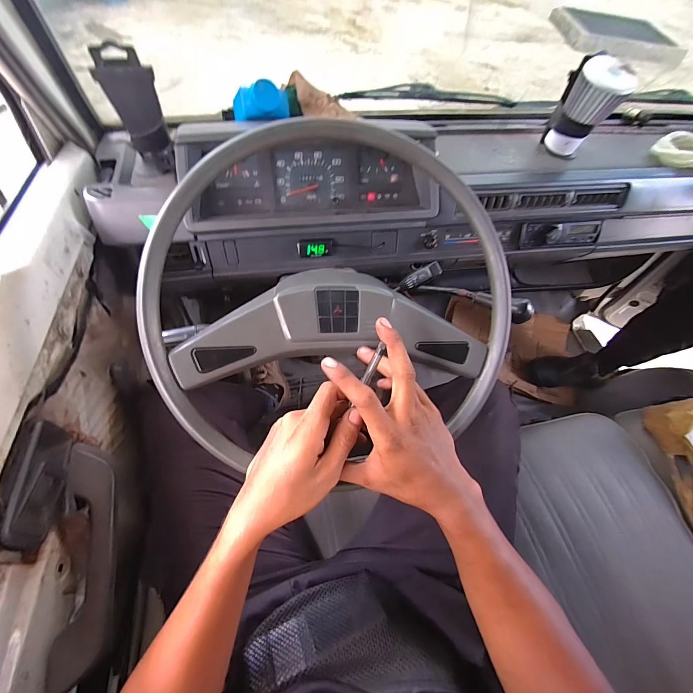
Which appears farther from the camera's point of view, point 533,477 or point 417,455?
point 533,477

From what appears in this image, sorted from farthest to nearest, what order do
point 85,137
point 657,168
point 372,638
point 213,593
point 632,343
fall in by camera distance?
point 632,343
point 657,168
point 85,137
point 372,638
point 213,593

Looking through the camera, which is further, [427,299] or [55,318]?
[427,299]

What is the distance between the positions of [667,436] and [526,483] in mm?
370

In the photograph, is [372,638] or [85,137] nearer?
[372,638]

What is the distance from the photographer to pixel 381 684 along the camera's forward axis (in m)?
0.321

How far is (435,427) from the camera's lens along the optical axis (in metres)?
0.333

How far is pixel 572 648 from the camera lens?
318 millimetres

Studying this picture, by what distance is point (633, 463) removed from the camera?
0.628 m

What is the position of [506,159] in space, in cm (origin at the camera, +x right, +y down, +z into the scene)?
(29.1, -34.0, 59.5)

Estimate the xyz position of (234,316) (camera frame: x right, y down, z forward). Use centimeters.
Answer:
(-12.2, -3.3, 35.4)

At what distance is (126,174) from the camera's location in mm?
493

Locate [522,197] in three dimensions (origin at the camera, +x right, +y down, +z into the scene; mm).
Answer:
(301, -254, 560)

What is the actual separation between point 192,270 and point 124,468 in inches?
13.08

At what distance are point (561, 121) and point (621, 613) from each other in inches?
32.02

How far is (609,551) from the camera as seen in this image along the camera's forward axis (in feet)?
1.747

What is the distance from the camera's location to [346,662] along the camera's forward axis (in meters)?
0.334

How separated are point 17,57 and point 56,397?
0.396 meters

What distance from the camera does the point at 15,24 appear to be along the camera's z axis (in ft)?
1.233

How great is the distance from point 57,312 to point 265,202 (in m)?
0.331

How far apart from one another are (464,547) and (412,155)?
0.409m

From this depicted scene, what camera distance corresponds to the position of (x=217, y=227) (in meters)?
0.484

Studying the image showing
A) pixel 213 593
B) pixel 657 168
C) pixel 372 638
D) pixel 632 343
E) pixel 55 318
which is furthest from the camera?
pixel 632 343
